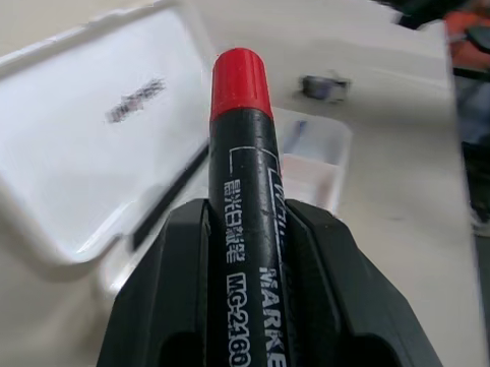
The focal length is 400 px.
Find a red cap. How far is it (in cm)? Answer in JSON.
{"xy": [240, 86], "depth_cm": 12.0}
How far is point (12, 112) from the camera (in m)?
0.181
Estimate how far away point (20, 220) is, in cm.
18.2
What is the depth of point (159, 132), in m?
0.260
